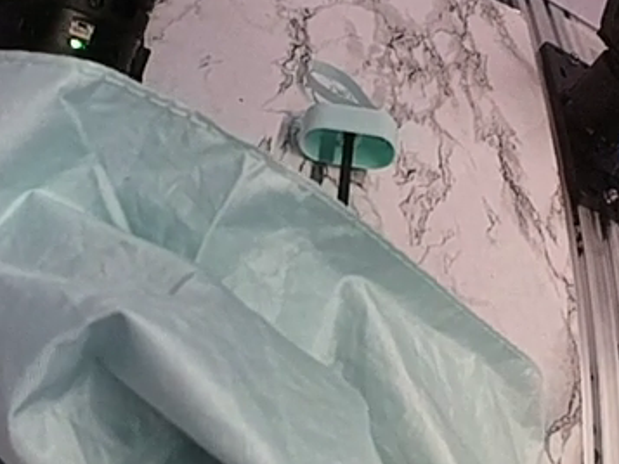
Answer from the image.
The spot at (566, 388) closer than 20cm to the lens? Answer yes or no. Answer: No.
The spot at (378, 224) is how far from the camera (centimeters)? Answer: 32.1cm.
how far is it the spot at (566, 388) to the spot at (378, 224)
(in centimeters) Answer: 14.5cm.
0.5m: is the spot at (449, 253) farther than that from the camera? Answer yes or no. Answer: No.
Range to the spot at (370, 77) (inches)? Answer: 15.4in.
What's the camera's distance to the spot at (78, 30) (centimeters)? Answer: 13.7cm.
